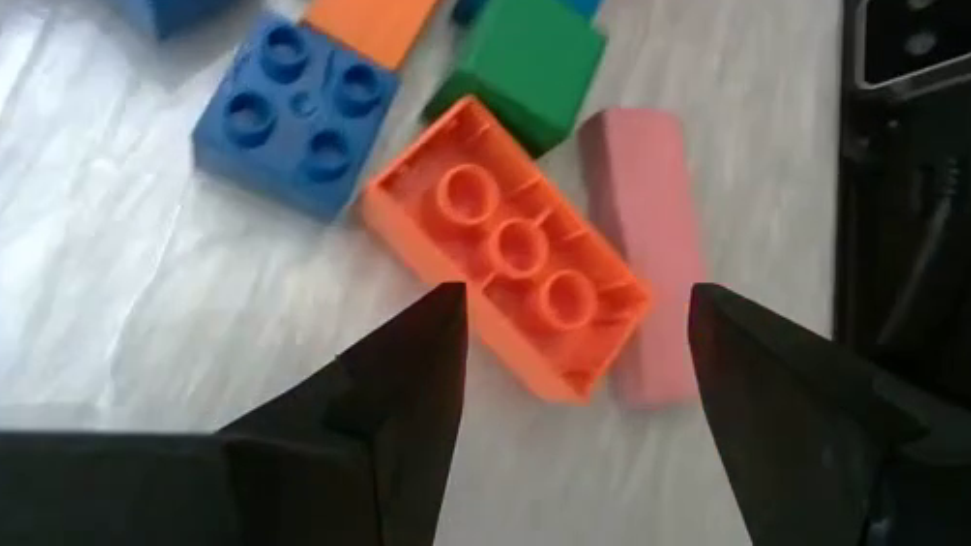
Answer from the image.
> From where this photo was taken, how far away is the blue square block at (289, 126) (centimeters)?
12.6
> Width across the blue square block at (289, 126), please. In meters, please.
0.031
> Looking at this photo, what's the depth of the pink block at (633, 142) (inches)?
6.6
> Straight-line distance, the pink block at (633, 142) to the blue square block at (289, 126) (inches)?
3.5
